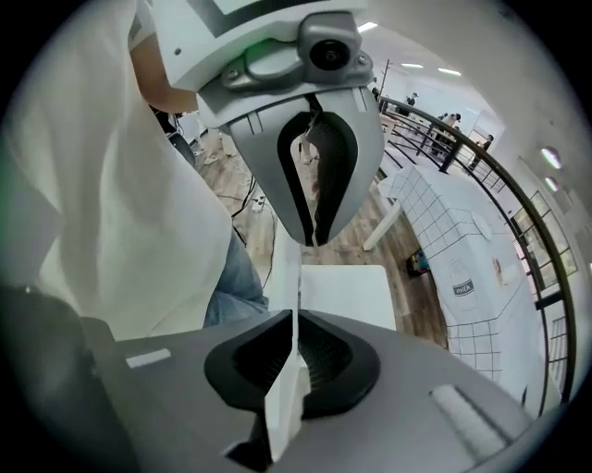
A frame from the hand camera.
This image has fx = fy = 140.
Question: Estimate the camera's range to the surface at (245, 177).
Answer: Approx. 62.7 inches

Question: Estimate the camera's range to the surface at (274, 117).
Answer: Approx. 2.5 inches

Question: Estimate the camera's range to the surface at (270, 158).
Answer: Approx. 3.0 inches

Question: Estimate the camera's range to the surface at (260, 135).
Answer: Approx. 2.7 inches

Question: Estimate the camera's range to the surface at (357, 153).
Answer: Approx. 3.0 inches

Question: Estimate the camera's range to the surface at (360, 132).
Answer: Approx. 2.7 inches

